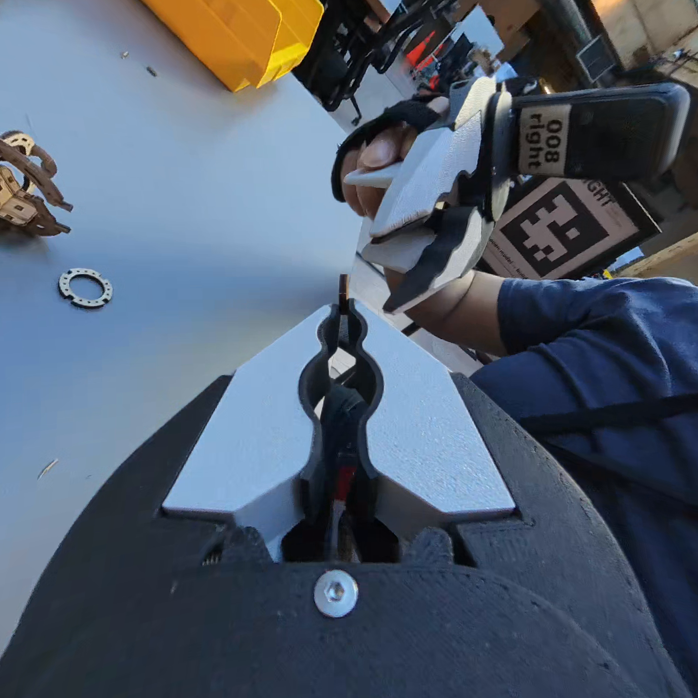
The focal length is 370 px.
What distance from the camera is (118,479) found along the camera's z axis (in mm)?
71

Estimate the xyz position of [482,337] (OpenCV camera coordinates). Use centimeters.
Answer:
(16.2, -1.7, 44.8)

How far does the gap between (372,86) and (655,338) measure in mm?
4815

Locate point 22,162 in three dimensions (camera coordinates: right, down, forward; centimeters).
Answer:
(-14.8, -8.5, 16.1)

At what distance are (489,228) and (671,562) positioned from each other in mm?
238

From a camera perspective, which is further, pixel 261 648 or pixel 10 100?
pixel 10 100

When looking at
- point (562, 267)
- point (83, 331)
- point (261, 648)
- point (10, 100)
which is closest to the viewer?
point (261, 648)

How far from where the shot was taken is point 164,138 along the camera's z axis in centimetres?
31.1

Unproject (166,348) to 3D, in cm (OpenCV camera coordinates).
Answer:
(-11.5, -0.2, 22.9)

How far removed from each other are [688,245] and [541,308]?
4817 mm

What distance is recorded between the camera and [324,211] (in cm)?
45.2

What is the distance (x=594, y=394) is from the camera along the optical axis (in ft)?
1.018

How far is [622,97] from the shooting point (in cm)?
18.3

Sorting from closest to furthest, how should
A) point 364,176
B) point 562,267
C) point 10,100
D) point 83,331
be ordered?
point 364,176, point 83,331, point 10,100, point 562,267

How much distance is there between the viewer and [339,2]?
140.0 centimetres

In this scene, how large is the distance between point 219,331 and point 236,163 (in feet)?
0.685

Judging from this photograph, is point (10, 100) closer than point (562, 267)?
Yes

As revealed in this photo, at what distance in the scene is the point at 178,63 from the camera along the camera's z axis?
0.375 m

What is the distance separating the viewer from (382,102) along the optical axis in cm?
406.3

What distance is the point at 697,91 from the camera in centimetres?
474.7

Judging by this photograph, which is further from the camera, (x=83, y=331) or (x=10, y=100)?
(x=10, y=100)

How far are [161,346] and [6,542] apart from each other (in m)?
0.114

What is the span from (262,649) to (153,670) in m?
0.013
